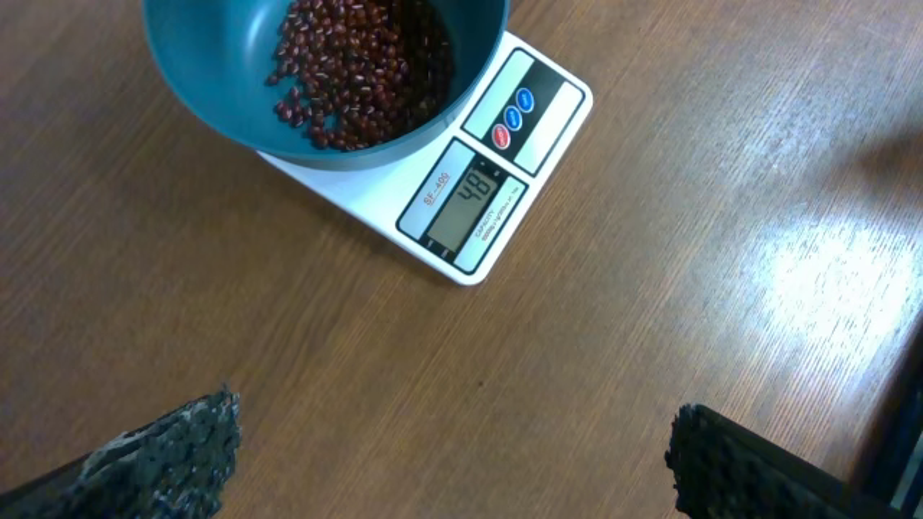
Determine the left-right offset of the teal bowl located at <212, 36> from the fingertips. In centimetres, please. Maybe 13.5 cm to the left.
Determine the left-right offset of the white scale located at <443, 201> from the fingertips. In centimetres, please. Maybe 1.1 cm to the left.
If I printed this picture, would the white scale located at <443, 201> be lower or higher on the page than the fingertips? The white scale located at <443, 201> is higher in the picture.
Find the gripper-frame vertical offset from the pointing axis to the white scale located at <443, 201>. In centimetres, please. It's 2.1 cm down in the gripper's frame.
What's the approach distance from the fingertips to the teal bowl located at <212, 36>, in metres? Still 0.207 m.
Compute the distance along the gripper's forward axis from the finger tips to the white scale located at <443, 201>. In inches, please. That'd be 7.9 in.
